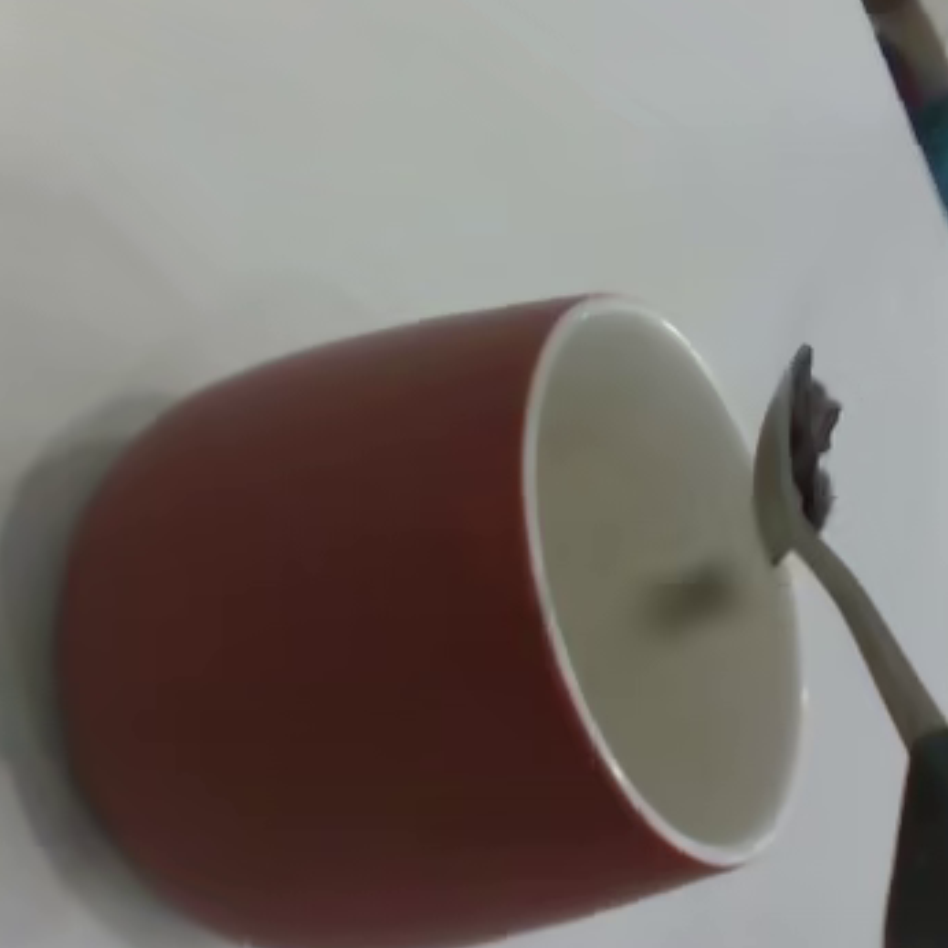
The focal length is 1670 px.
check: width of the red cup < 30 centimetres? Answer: yes
